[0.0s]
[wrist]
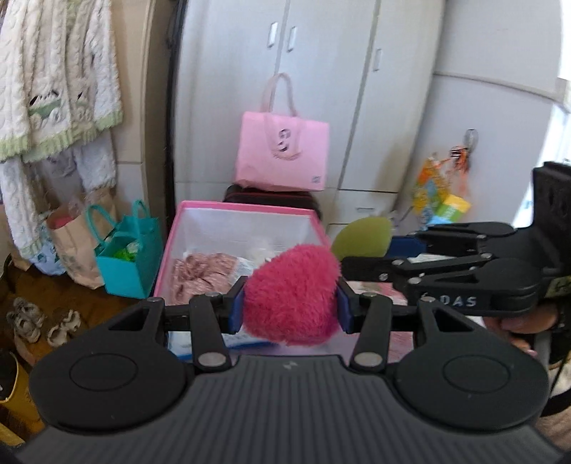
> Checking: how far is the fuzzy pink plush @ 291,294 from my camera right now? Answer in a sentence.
It's 122mm away.
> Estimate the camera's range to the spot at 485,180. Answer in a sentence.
The spot at 485,180 sits about 729mm away.
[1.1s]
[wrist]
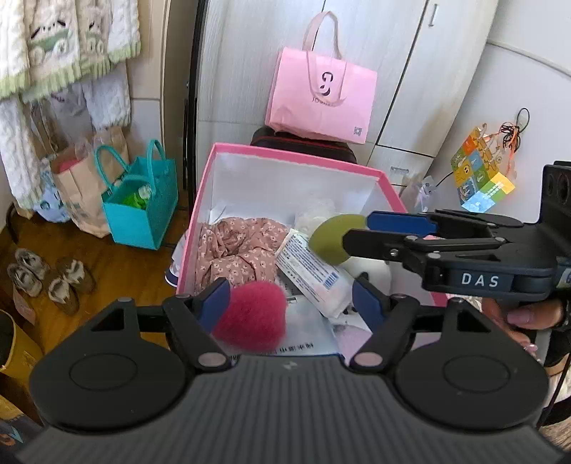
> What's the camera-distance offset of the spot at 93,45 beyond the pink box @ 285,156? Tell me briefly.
Something like 198mm.
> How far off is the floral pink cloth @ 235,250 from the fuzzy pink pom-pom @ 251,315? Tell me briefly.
Straight line: 72mm.
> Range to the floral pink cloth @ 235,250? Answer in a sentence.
It's 243mm away.
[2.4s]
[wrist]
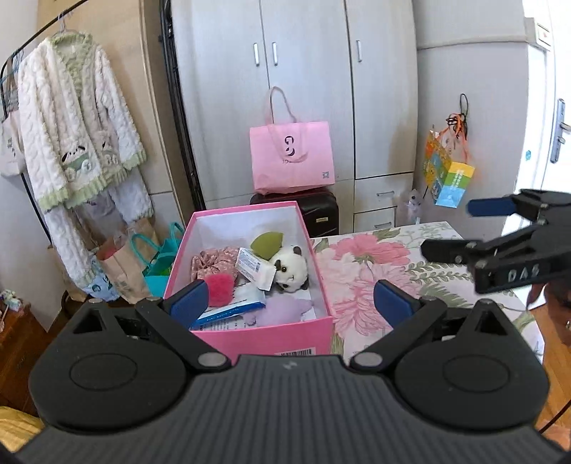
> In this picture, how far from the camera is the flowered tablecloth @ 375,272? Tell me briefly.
Estimated at 476mm.
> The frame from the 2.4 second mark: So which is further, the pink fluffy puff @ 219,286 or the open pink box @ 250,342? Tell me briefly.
Farther: the pink fluffy puff
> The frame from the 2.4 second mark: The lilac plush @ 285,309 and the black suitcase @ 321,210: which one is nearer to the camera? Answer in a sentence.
The lilac plush is closer.
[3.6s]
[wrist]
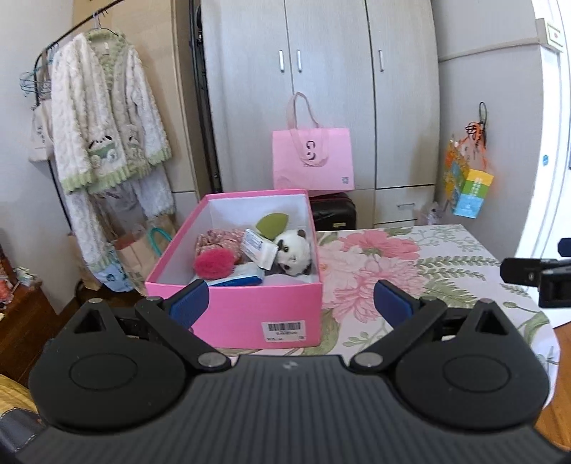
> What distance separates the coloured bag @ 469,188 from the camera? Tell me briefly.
Approximately 768mm.
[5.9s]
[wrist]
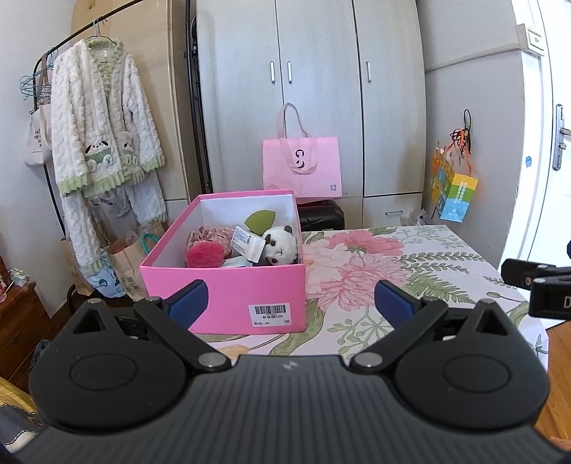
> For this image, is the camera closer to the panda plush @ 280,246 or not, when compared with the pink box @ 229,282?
no
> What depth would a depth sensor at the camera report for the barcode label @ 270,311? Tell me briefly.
Looks like 309mm.
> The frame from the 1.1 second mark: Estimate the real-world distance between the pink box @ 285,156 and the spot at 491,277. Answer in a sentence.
I'd say 234mm.
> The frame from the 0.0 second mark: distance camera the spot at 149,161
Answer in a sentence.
It's 1071mm away.
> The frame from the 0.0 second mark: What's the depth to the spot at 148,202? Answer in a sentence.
It's roughly 1132mm from the lens.
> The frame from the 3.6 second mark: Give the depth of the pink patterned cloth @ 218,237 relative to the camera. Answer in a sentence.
Its depth is about 465mm.
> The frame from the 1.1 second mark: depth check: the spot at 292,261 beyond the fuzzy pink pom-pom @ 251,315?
yes
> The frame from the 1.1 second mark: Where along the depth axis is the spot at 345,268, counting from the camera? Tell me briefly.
240mm.
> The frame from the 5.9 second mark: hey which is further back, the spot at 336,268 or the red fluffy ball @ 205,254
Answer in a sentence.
The spot at 336,268, it's more distant.
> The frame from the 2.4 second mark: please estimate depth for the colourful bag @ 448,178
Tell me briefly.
Maybe 810mm.
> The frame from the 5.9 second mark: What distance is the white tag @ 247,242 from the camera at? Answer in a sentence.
It's 442mm away.
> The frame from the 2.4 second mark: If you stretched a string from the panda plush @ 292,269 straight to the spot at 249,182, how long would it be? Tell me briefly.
796mm
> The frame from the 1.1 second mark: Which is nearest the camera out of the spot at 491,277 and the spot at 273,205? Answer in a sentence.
The nearer one is the spot at 491,277.
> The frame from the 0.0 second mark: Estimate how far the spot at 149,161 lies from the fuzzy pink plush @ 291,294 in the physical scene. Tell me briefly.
About 1175mm, straight-line.
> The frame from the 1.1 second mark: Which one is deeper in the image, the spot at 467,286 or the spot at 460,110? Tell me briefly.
Probably the spot at 460,110.
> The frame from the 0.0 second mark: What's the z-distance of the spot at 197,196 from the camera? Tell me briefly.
1048mm from the camera.
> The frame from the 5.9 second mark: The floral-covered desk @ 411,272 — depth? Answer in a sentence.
I'd estimate 434mm.
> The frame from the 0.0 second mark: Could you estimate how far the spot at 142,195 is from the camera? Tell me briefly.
1099mm, roughly.
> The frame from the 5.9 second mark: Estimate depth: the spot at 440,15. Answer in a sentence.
The depth is 775mm.
